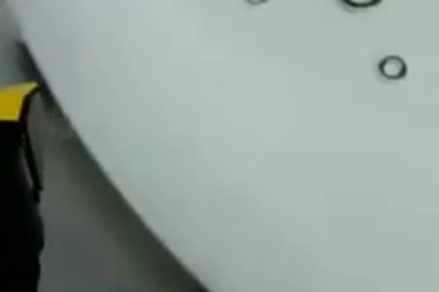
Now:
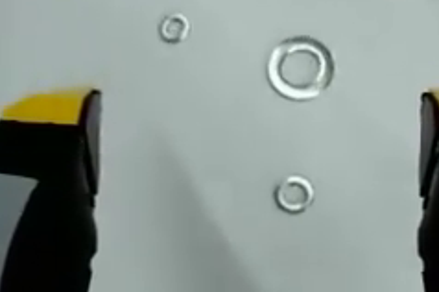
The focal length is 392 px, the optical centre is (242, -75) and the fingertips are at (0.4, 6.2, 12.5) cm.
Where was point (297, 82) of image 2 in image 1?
[361, 0]
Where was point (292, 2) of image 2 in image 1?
out of view
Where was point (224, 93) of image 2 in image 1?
[311, 24]
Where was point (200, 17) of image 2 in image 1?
out of view
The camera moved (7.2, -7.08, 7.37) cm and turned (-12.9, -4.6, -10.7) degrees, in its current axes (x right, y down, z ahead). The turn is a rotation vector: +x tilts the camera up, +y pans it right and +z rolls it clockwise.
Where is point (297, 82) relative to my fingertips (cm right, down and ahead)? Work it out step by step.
Same point in image 1: (361, 0)
Lens distortion: large, but it mostly cancels out here
Without the rotation = (361, 0) rotated by (12.9, 4.6, 10.7) degrees = (385, -64)
Disparity in y = -64 - 82 = -146 px
Pixels from centre = -64 - (-75) = 11 px
Depth = (focal length * move down - pixels from centre * move ahead) / disparity = (392 * (-7.08) - 11 * 7.37) / (-146) = (-2775.36 - 81.07) / (-146) = -2856.43 / (-146) = 19.6 cm
Right of the camera ≈ 2.9 cm
Down from the camera ≈ 8.4 cm
From the fingertips = (right, down, depth) - fingertips = (2.9, 8.4, 19.6) - (0.4, 6.2, 12.5) = (2.5, 2.2, 7.1) cm
Between the fingers? no
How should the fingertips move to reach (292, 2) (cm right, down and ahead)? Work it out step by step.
Same point in image 1: out of view, so can't triangulate
Depth by eye ≈ 22.8 cm
Right of the camera = (x - centre x) * depth / focal length = (292 - 242) * 22.8 / 392 = 2.9 cm
Down from the camera = (y - centre y) * depth / focal length = (2 - (-75)) * 22.8 / 392 = 4.5 cm
From the fingertips = (right, down, depth) - fingertips = (2.9, 4.5, 22.8) - (0.4, 6.2, 12.5) = (2.5, -1.7, 10.3) cm
Between the fingers? no
